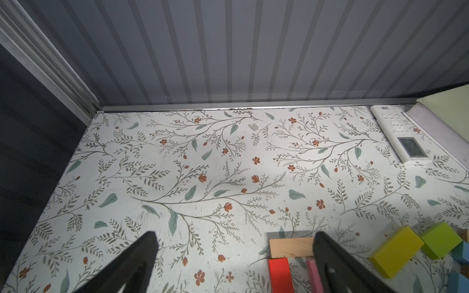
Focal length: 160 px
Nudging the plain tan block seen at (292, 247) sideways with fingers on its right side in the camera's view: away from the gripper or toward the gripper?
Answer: Toward the gripper.
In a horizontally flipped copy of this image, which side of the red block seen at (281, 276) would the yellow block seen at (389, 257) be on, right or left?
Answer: Left.
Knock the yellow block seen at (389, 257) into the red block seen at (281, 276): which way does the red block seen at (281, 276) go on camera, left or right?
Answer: Left.
